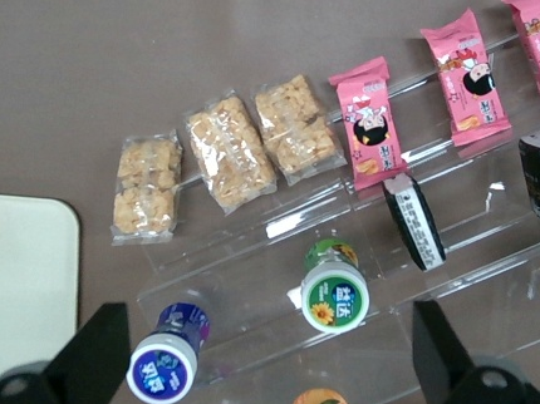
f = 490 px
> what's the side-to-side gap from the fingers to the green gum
Right 3.1 cm.
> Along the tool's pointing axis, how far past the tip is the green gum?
22.5 cm.
